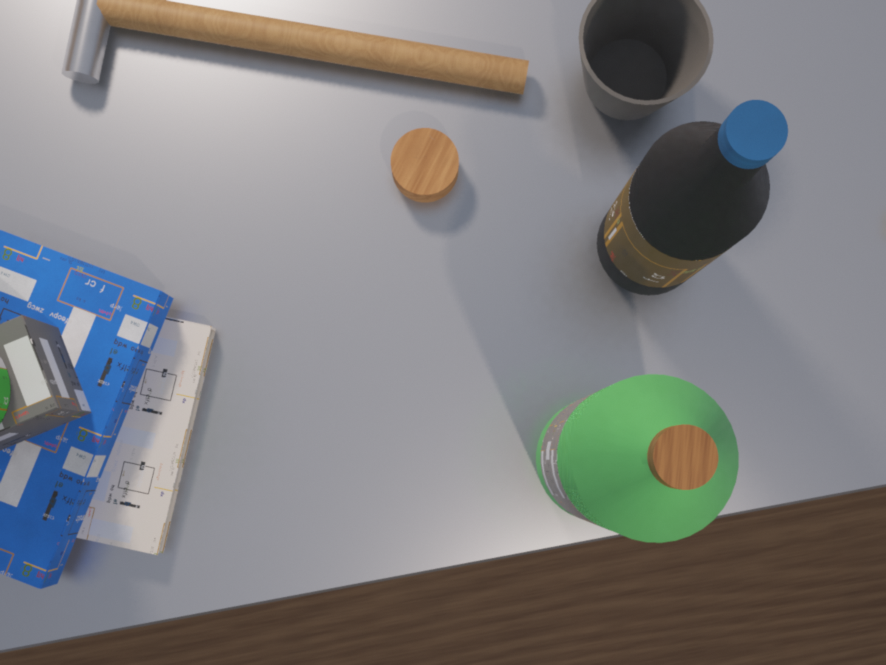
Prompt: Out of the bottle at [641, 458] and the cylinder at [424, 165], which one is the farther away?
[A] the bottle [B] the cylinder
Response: B

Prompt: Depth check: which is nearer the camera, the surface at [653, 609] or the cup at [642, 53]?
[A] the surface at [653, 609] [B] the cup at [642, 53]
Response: B

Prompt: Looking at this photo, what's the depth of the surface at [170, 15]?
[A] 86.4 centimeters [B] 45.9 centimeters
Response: A

